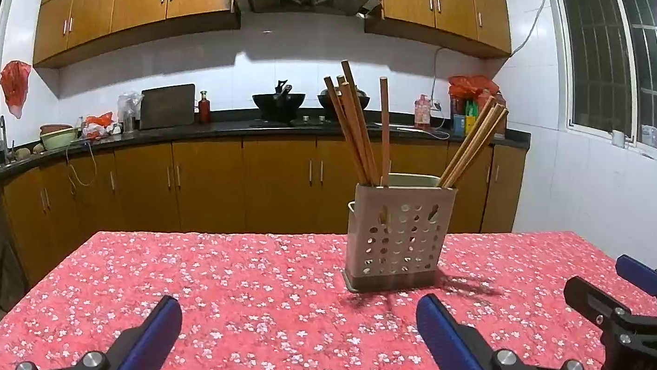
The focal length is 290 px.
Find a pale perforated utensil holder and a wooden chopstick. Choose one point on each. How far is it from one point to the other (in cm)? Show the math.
Pale perforated utensil holder: at (397, 225), depth ~ 33.3 cm
Wooden chopstick: at (328, 80), depth ~ 25.7 cm
Difference across the image ~ 17.0 cm
Depth difference = 33.3 - 25.7 = 7.6 cm
Straight-line distance = sqrt(difference across the image**2 + depth difference**2) = sqrt(17.0**2 + 7.6**2) = 18.6 cm
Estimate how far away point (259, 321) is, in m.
0.309
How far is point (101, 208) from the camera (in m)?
1.448
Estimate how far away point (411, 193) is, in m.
0.315
